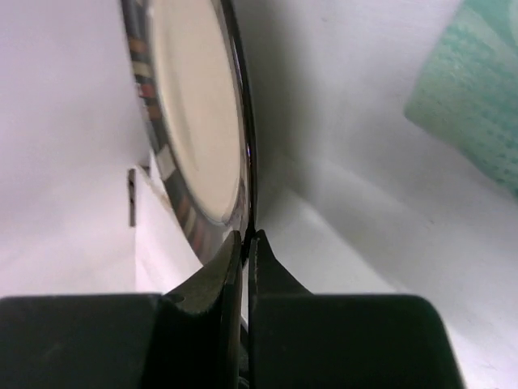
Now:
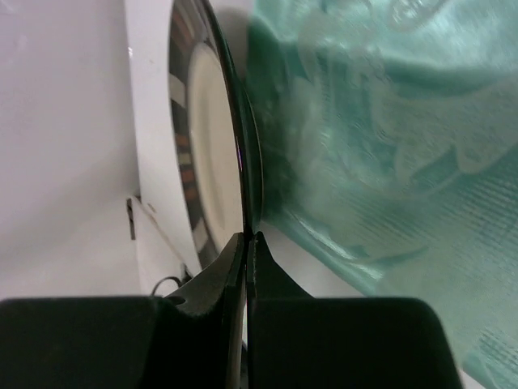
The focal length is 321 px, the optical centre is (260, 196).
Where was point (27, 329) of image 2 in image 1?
on the gripper
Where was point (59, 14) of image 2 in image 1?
out of view
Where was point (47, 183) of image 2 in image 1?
[11, 130]
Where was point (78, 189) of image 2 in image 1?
[60, 145]
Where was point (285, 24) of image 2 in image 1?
out of view
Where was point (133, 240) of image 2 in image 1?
[131, 226]
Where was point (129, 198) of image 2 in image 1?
[131, 169]
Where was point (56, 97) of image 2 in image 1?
out of view
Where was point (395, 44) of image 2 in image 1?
out of view
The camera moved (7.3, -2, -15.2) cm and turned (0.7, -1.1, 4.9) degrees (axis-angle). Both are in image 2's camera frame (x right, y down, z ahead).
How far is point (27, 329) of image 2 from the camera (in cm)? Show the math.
Same point in image 1: it moves with the camera, so can't triangulate
Depth by eye ≈ 3.2 cm
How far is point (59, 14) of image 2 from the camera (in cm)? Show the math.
Same point in image 1: out of view, so can't triangulate
Depth by eye ≈ 36.8 cm
